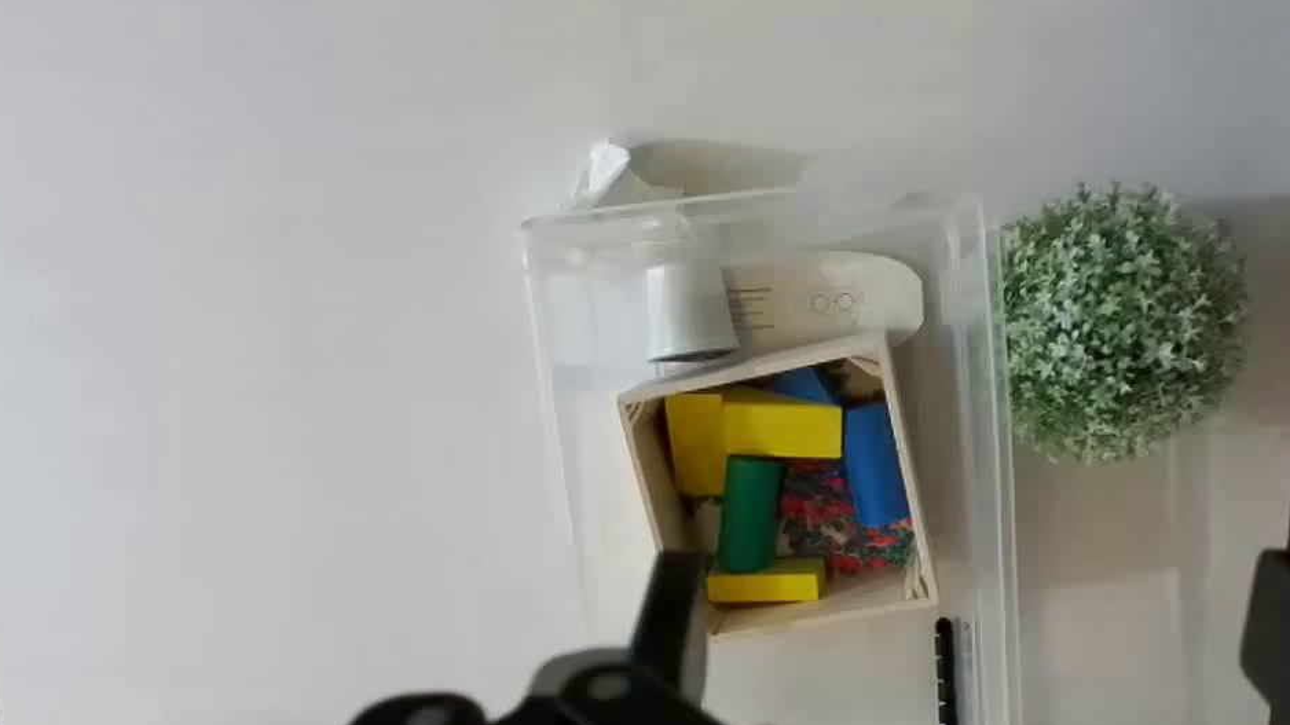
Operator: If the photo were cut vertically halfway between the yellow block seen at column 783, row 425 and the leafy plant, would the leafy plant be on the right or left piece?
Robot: right
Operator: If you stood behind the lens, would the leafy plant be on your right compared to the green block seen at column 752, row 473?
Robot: yes
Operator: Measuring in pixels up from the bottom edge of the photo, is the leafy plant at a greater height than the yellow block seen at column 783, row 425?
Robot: yes
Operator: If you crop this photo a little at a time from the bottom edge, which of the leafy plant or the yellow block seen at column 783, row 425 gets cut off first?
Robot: the yellow block
